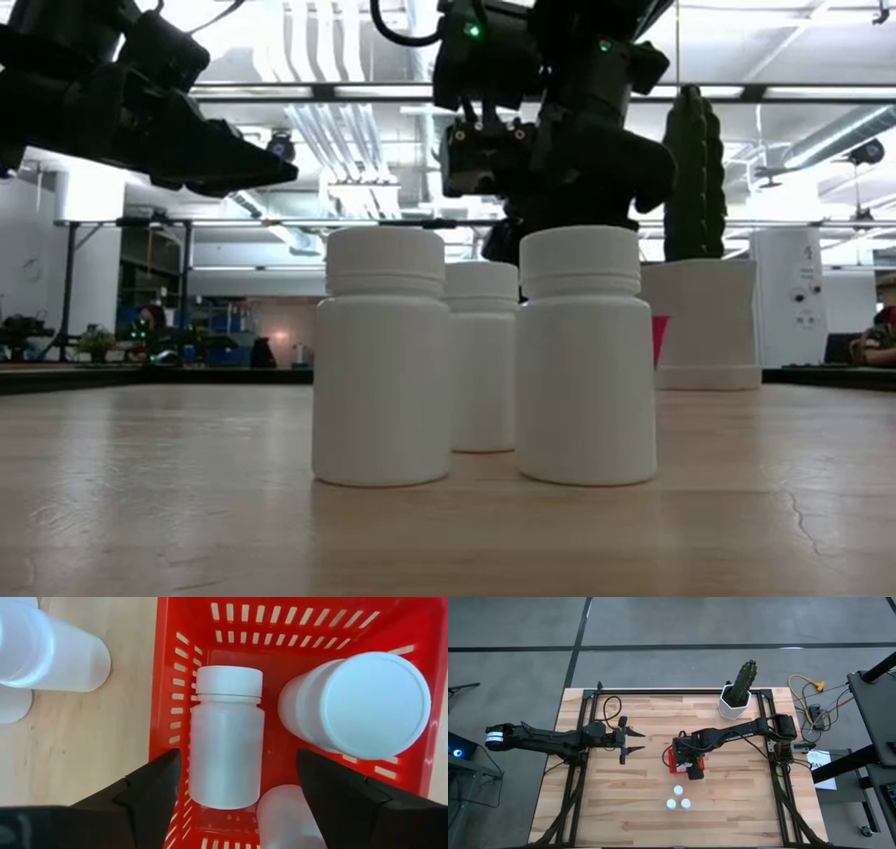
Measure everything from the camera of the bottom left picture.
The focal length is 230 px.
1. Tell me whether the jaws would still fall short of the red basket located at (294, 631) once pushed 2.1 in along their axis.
Nope.
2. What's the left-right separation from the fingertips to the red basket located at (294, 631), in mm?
Right by 29 mm.
